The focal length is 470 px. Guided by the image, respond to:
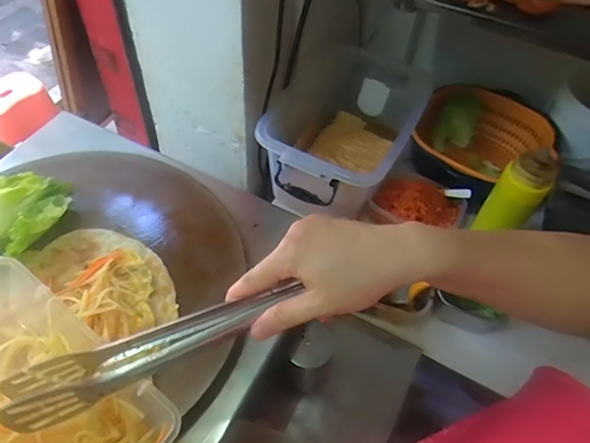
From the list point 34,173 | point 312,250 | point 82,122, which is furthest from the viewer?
point 82,122

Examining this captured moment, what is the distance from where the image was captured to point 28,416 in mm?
314

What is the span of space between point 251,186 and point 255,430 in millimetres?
461

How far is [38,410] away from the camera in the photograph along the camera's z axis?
31.5cm

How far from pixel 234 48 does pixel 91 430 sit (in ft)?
1.69

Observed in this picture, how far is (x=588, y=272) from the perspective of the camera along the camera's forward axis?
0.33 m

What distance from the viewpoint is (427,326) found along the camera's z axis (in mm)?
709

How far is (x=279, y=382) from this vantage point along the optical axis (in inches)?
26.44

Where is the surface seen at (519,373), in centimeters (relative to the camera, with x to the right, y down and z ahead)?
(32.7, 22.1, 67.5)

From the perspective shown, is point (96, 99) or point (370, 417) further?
point (96, 99)

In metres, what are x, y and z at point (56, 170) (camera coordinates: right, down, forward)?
(-0.310, -0.066, 0.605)

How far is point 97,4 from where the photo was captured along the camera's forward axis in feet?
2.62

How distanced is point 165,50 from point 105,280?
1.406 ft

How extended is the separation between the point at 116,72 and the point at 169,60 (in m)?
0.20

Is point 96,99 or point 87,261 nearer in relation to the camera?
point 87,261

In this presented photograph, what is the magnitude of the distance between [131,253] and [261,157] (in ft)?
1.16

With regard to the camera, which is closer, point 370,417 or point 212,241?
point 212,241

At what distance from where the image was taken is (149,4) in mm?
704

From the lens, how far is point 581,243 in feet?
1.14

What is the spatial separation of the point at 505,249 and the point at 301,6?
0.57 m

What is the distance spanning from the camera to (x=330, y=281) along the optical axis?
0.32 meters

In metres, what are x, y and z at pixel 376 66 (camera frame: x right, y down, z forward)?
(0.155, -0.294, 0.896)

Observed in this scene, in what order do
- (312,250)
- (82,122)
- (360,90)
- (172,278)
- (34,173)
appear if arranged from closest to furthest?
(312,250) < (172,278) < (34,173) < (82,122) < (360,90)
